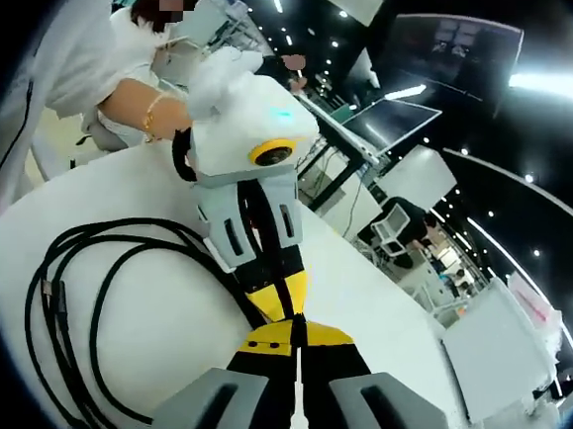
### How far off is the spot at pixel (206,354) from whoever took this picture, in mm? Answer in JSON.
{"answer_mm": 111}

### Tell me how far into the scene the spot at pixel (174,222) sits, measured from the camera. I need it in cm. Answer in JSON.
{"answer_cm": 17.2}

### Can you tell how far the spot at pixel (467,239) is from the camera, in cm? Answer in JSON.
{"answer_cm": 430.2}

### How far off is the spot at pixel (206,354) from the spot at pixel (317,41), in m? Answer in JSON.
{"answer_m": 5.700}

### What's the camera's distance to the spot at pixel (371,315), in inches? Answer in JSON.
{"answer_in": 11.7}

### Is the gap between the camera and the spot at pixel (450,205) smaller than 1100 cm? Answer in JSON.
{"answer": true}

